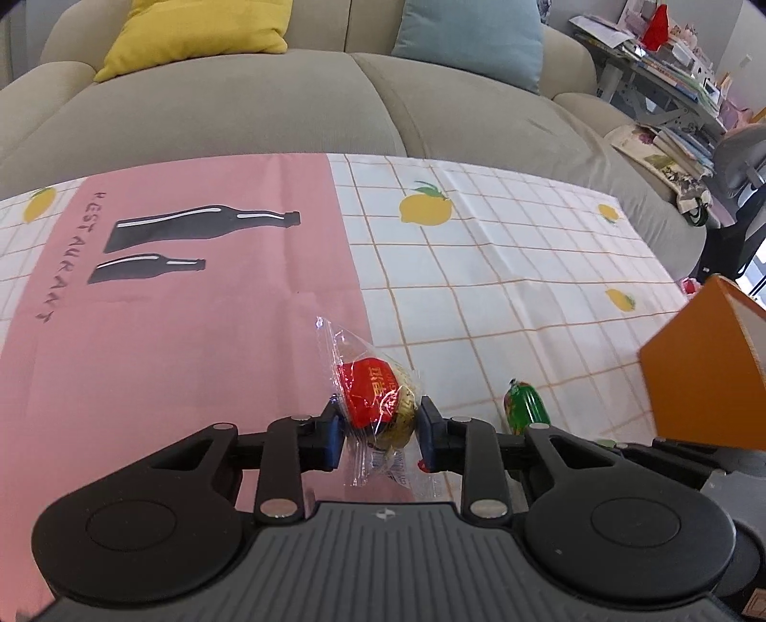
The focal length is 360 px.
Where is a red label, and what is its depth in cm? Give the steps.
Location: (371, 387)
Edges: (345, 399), (399, 385)
Apparent size = sqrt((399 - 345)**2 + (399 - 385)**2) = 56 px
Real size ~ 2.1 cm
Depth = focal length * real size / apparent size = 360 * 2.1 / 56 = 13.5 cm
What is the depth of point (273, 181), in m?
0.32
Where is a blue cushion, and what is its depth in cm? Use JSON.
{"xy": [493, 39], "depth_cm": 72.9}
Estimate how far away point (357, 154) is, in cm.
38.4
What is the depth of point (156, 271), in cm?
22.5
